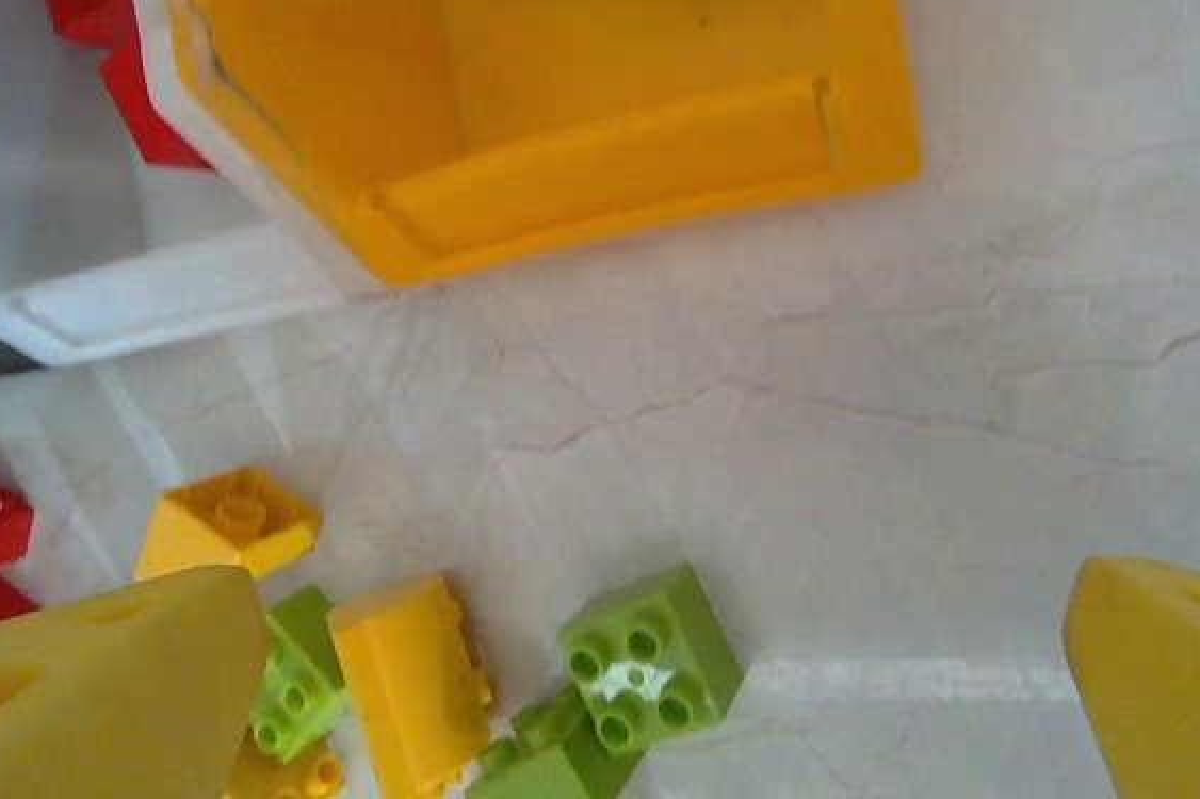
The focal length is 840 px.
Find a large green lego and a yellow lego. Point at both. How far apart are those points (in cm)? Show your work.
Large green lego: pixel (301, 704), depth ≈ 22.7 cm
Yellow lego: pixel (414, 680), depth ≈ 20.5 cm
Gap in the image plane ≈ 4.1 cm
Depth gap = 22.7 - 20.5 = 2.2 cm
Distance = √(gap in the image plane² + depth gap²) = √(4.1² + 2.2²) = 4.7 cm
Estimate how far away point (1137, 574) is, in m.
0.083
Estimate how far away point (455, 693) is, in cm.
21.1
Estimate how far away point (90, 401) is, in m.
0.278
